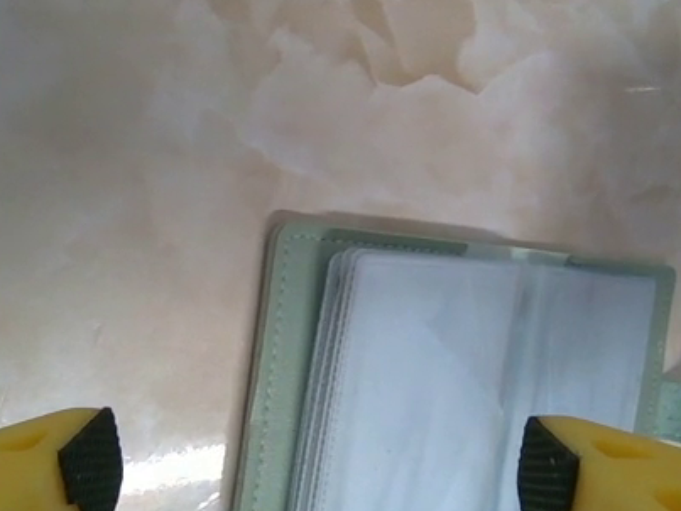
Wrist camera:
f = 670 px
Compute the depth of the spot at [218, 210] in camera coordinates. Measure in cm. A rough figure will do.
14 cm.

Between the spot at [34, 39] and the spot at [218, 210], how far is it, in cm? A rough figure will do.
5 cm.

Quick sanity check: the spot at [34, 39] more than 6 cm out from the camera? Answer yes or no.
Yes.

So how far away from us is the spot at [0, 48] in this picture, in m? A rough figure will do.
0.11 m.

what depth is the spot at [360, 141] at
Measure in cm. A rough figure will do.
16 cm.

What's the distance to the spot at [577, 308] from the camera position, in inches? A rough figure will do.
8 in.

